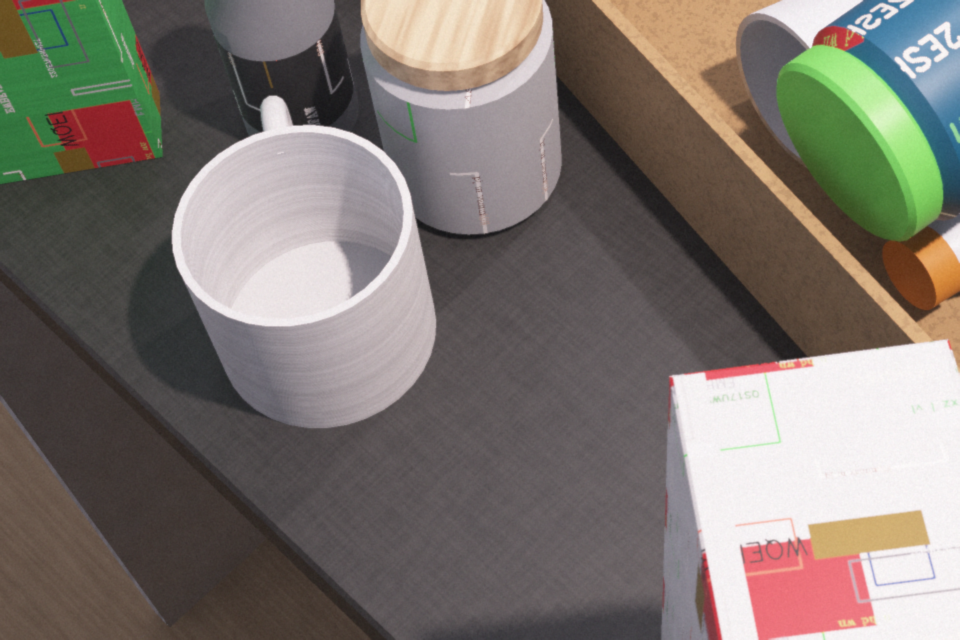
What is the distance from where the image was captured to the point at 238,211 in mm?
618

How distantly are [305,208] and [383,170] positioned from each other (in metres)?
0.059

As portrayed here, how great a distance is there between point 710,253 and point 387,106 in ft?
0.476

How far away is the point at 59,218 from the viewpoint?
2.232ft

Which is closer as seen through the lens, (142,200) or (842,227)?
(842,227)

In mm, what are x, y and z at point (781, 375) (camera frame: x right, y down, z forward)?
(70, 13, 372)

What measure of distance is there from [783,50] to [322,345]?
237 mm

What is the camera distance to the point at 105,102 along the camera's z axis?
65.7 centimetres

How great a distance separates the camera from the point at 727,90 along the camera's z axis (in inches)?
26.80

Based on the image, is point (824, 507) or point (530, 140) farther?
point (530, 140)

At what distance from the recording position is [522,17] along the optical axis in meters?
0.574

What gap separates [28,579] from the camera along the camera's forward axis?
139.9 cm

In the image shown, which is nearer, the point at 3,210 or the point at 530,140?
the point at 530,140

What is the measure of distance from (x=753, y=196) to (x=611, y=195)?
0.302 ft

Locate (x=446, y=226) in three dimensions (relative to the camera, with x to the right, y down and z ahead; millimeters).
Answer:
(-14, -38, 649)

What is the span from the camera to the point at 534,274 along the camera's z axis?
645 mm

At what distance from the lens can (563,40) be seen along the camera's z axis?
66.8 cm
